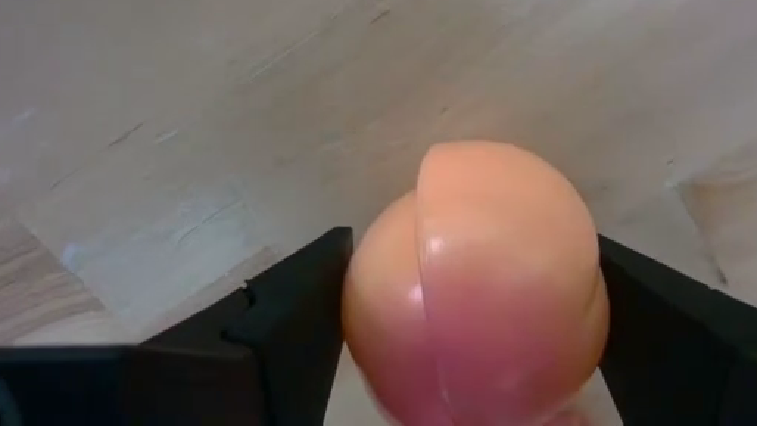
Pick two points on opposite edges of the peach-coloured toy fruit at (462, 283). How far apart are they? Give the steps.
Actual size ≈ 4.6 cm
Endpoints: (345, 283), (604, 283)
Apparent size = 604 - 345 = 259 px
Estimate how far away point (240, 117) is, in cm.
12.7
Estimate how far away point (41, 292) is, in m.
0.14
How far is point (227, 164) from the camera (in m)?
0.13
